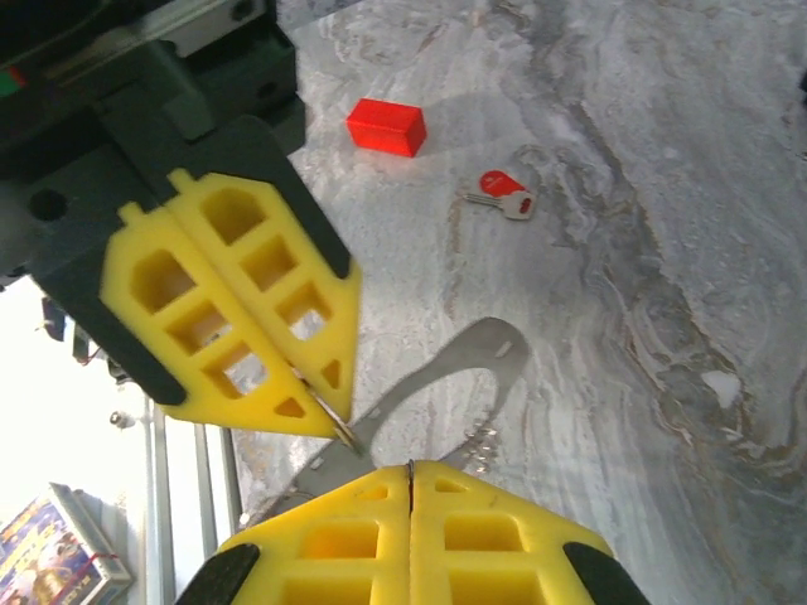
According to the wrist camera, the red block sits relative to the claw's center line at 1.2 inches up.
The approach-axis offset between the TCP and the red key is 11.9 inches.
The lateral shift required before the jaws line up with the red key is 3.0 inches to the right.
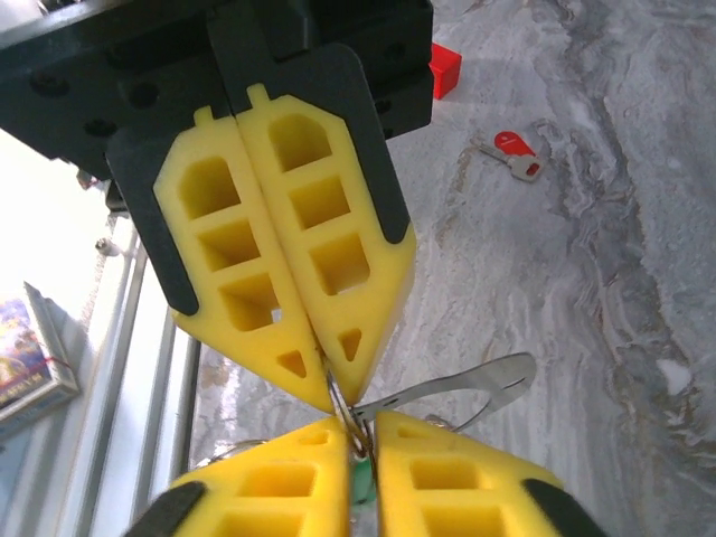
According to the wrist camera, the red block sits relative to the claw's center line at 2.7 inches up.
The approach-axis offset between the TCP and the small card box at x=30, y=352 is 5.8 inches.
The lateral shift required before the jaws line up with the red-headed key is 5.0 inches to the right.
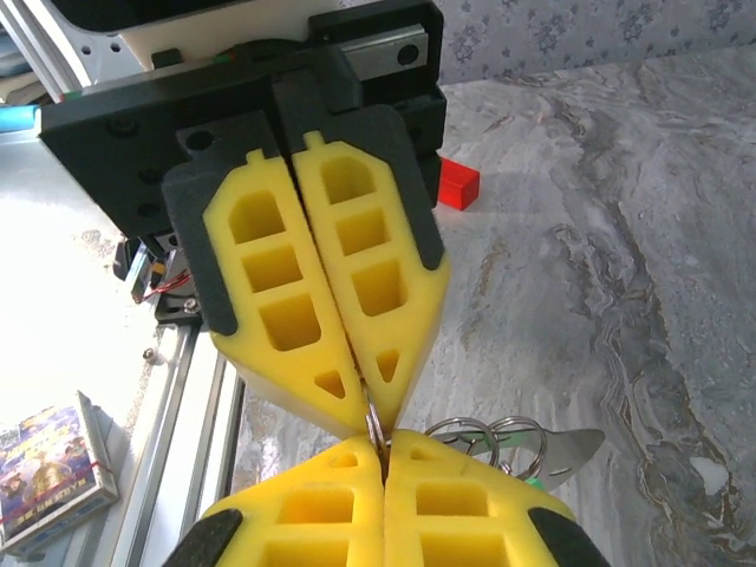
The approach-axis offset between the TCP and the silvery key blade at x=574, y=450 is 5.4 inches.
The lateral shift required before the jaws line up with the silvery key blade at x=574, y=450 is 4.6 inches to the right.
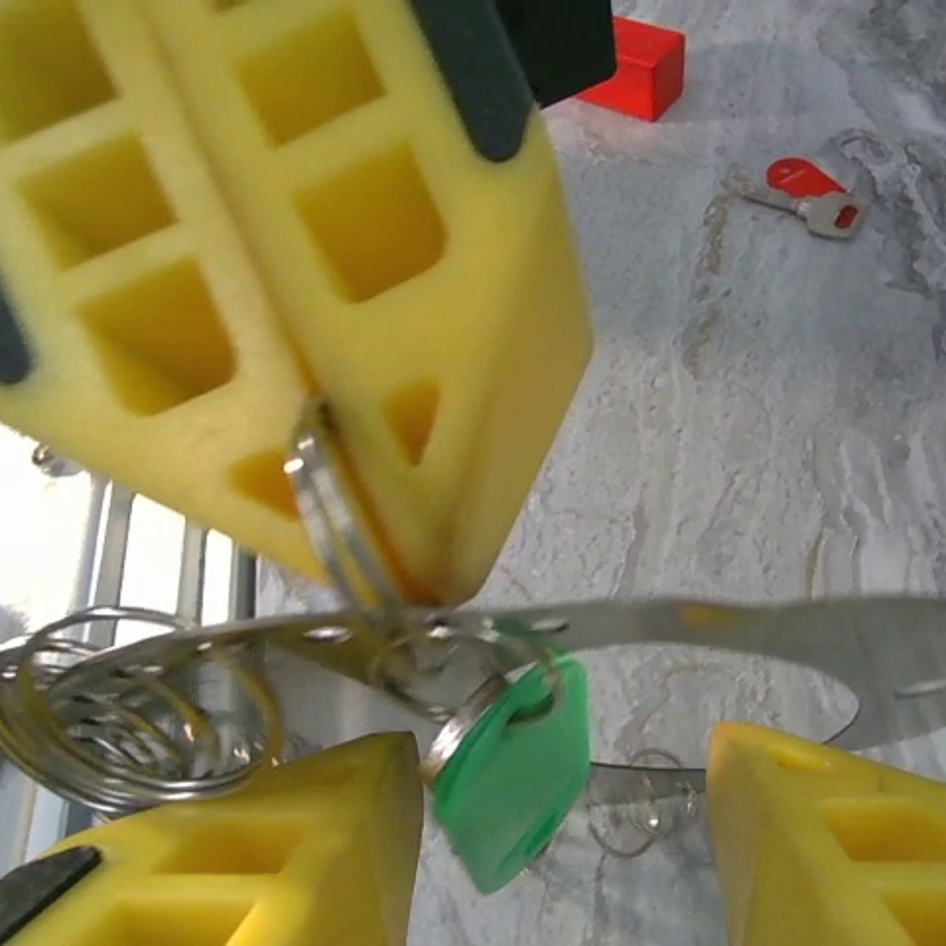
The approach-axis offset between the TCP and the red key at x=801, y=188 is 11.1 inches.
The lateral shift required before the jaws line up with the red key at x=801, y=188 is 4.2 inches to the right.
